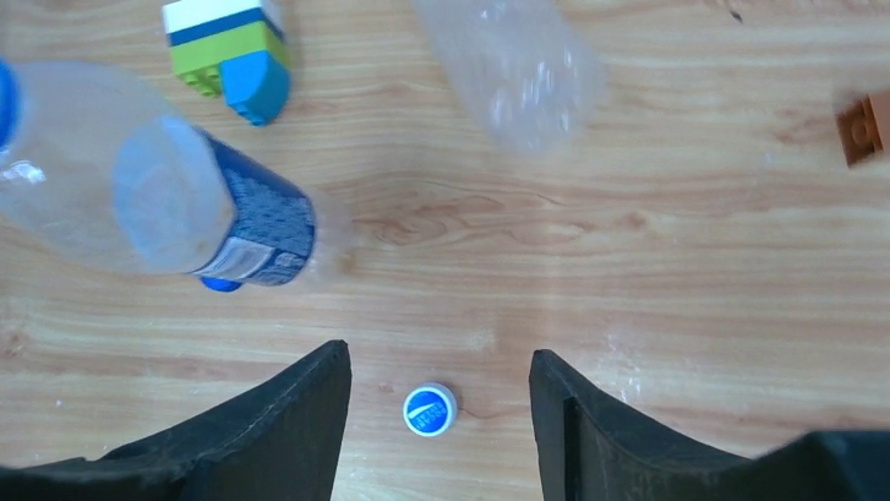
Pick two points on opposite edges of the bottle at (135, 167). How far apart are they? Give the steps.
Real size ≈ 5.8 cm
Edges: (77, 261), (173, 108)
Size in the image = sqrt((173 - 77)^2 + (261 - 108)^2) = 181 px
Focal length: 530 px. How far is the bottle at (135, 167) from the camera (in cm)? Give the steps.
Distance from the camera = focal length * real size / size in the image = 530 * 5.8 / 181 = 17.0 cm
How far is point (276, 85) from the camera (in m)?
0.332
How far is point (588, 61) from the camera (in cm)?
32.1
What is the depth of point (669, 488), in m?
0.047
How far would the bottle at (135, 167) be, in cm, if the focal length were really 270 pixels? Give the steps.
Distance from the camera = focal length * real size / size in the image = 270 * 5.8 / 181 = 8.7 cm
